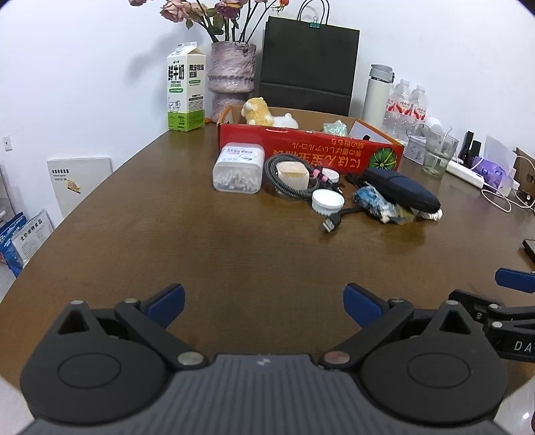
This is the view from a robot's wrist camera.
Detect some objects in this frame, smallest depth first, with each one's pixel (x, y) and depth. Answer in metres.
1. white round lid: [326, 198]; 0.300 m
2. clear plastic container: [238, 168]; 0.307 m
3. clear plastic container: [295, 174]; 0.320 m
4. red cardboard box: [367, 146]; 0.382 m
5. white round lid: [333, 175]; 0.385 m
6. glass cup: [440, 148]; 0.462 m
7. plush toy: [255, 111]; 0.496 m
8. milk carton: [186, 86]; 0.504 m
9. white thermos bottle: [381, 76]; 0.516 m
10. plush toy: [287, 121]; 0.516 m
11. white power strip: [465, 174]; 0.520 m
12. flower vase: [231, 72]; 0.558 m
13. black paper bag: [304, 66]; 0.558 m
14. clear plastic container: [414, 150]; 0.566 m
15. plastic water bottle: [419, 102]; 0.637 m
16. plastic water bottle: [404, 120]; 0.666 m
17. plastic water bottle: [389, 123]; 0.688 m

